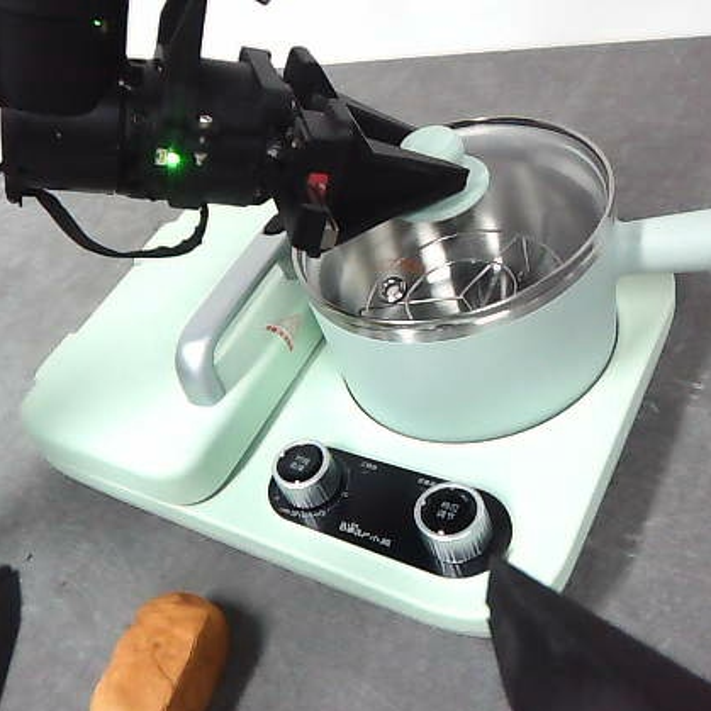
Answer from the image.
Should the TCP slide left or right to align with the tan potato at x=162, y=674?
left

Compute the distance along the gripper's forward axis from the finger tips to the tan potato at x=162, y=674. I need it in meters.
0.210

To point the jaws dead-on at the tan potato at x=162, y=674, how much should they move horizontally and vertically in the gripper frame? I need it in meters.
left by 0.047, down by 0.197

